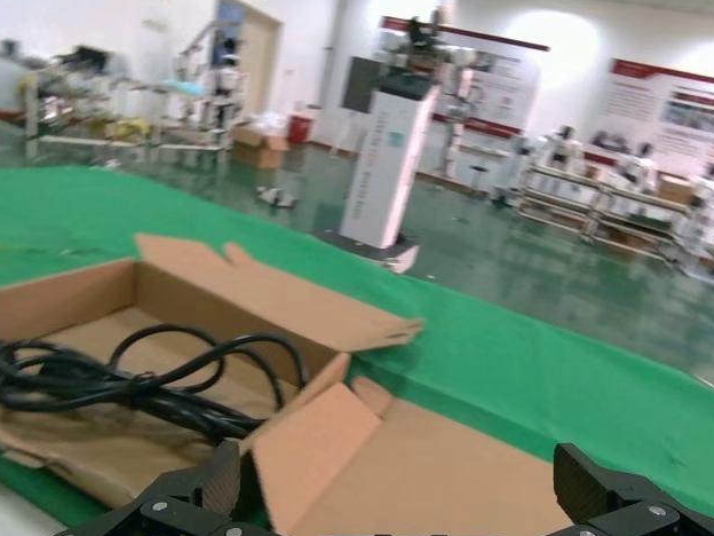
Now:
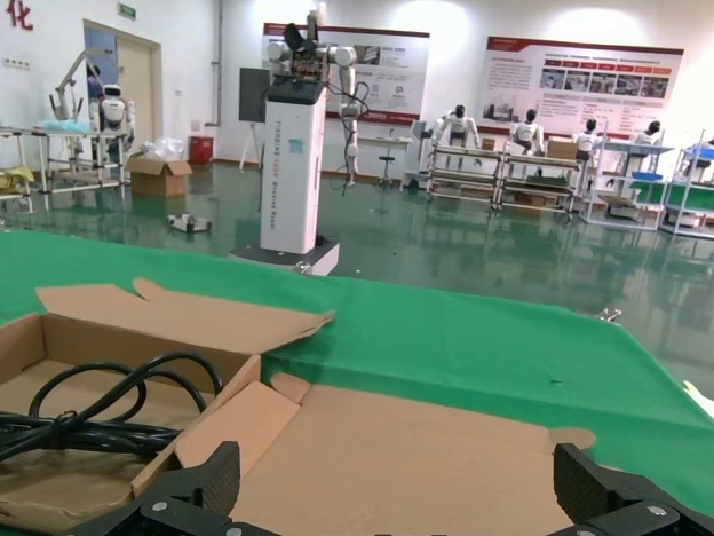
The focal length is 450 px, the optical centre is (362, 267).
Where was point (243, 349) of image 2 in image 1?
[330, 343]
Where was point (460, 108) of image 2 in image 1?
[568, 129]
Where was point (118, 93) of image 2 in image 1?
[236, 64]
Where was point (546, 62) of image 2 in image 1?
[675, 95]
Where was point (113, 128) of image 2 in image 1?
[225, 96]
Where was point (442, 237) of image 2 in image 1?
[521, 259]
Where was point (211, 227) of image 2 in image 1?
[295, 205]
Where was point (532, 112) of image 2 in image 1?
[647, 146]
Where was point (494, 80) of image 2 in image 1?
[611, 106]
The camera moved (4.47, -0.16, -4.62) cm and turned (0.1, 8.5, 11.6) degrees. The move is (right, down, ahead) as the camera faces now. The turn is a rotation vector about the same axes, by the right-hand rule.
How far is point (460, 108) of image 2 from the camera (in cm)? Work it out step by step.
Same point in image 1: (568, 129)
Lens distortion: small
Corrected for the turn = (568, 129) rotated by (-0.1, -8.5, -11.6) degrees = (463, 106)
Shift in x = 463 - 460 = 3 px, too small to triangulate
Depth ≈ 603.5 cm
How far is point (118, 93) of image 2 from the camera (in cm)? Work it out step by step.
Same point in image 1: (236, 64)
Lens distortion: small
Corrected for the turn = (236, 64) rotated by (-0.1, -8.5, -11.6) degrees = (119, 91)
Shift in y = 91 - 93 = -2 px, too small to triangulate
Depth ≈ 521.9 cm
